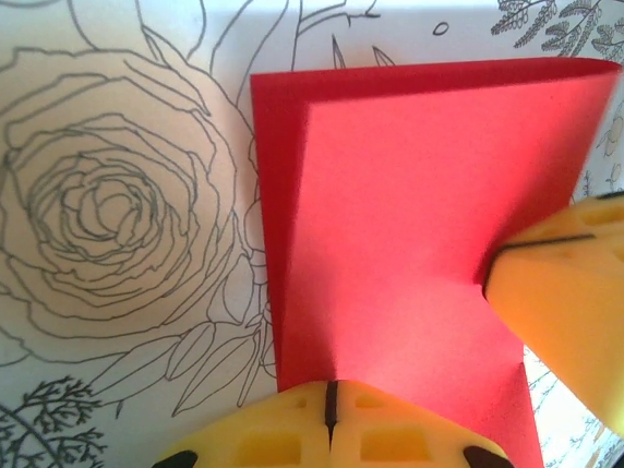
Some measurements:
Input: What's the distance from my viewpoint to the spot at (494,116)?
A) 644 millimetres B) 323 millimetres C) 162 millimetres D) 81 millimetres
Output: D
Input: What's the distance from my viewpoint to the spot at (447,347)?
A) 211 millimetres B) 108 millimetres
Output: B
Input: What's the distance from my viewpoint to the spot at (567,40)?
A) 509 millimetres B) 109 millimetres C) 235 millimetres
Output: B
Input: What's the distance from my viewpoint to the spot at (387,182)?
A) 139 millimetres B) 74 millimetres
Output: B
